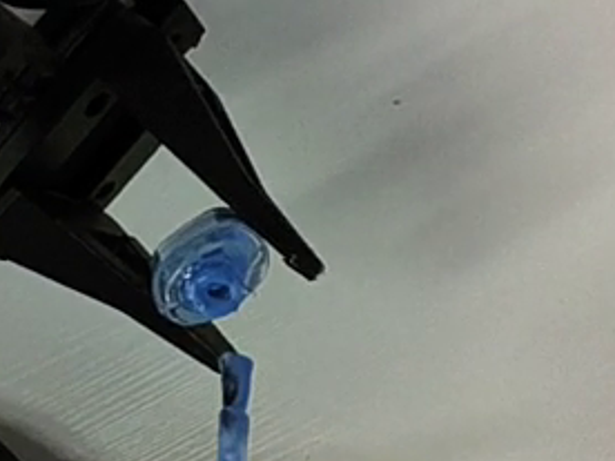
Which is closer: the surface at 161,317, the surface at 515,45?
surface at 161,317
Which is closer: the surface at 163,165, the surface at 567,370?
surface at 567,370
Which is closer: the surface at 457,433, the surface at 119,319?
surface at 457,433
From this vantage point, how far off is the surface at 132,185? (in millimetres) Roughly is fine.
496
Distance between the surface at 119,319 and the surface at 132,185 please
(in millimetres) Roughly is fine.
90
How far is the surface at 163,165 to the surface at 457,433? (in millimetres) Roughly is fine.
252
